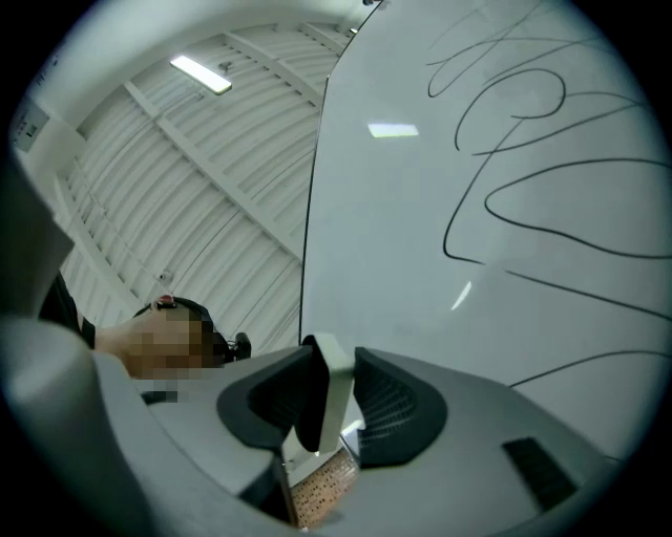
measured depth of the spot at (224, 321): 1.37 m
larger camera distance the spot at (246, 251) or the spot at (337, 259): the spot at (246, 251)
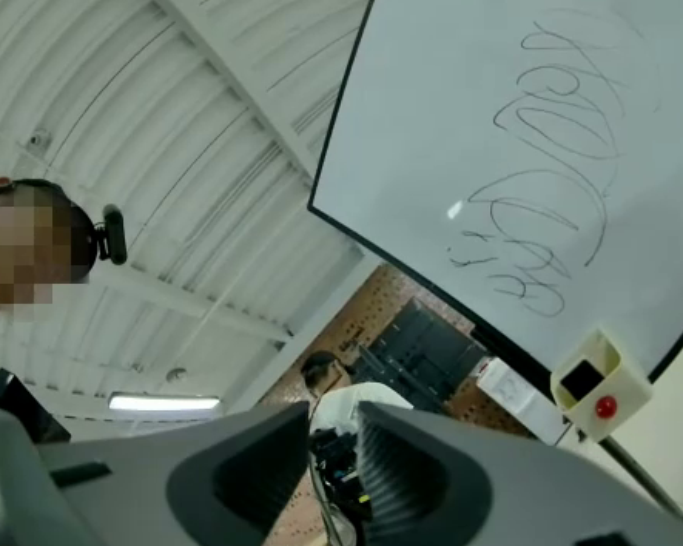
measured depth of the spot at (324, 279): 3.08 m
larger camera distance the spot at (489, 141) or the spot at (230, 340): the spot at (230, 340)
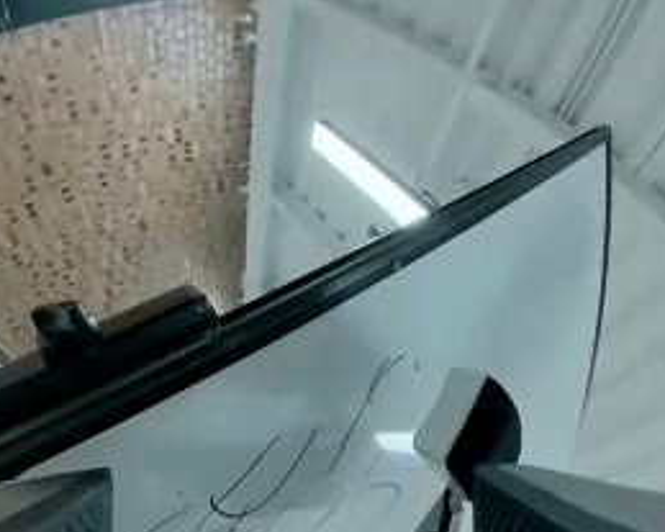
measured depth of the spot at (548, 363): 0.44 m
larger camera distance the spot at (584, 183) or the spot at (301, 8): the spot at (301, 8)
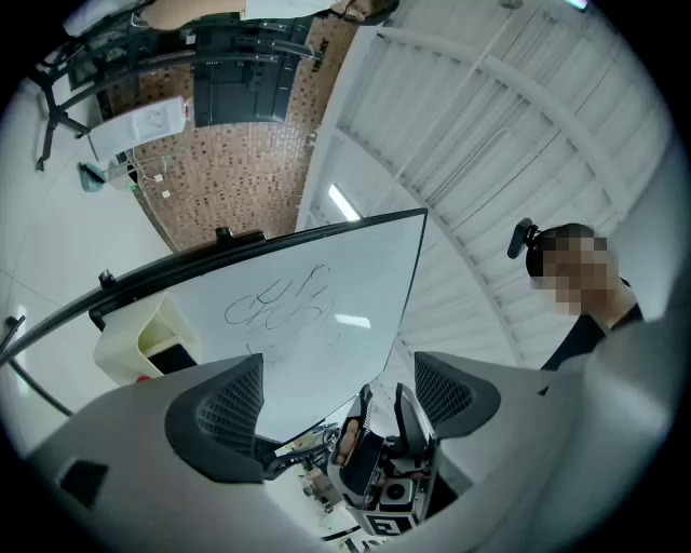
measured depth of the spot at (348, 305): 0.46 m
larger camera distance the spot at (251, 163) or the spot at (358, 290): the spot at (251, 163)
